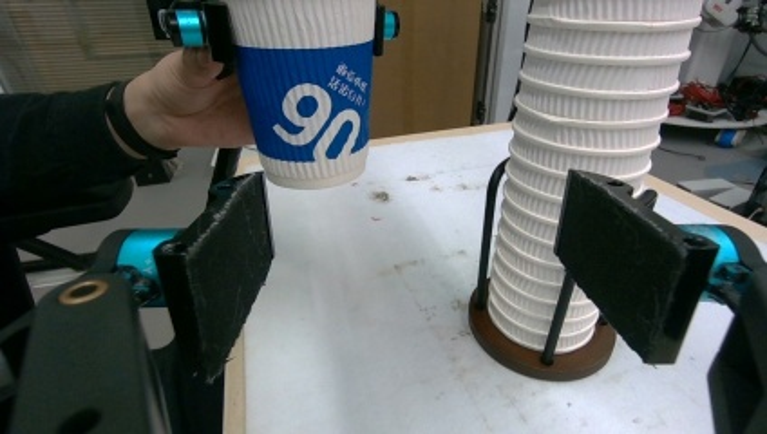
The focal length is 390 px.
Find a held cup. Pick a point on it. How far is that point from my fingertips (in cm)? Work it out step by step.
Where the fingertips would meet: pixel (414, 239), depth ≈ 11.2 cm
Held cup: pixel (312, 100), depth ≈ 17.6 cm
Ahead = object depth - fingertip depth = 17.6 - 11.2 = 6.4 cm
Right of the fingertips ≈ -4.1 cm
Down from the fingertips ≈ -5.9 cm
Straight-line distance = √(ahead² + right² + down²) = √(6.4² + (-4.1)² + (-5.9)²) = 9.6 cm
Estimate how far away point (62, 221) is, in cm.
39.2
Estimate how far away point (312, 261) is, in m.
0.39
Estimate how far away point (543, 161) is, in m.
0.22
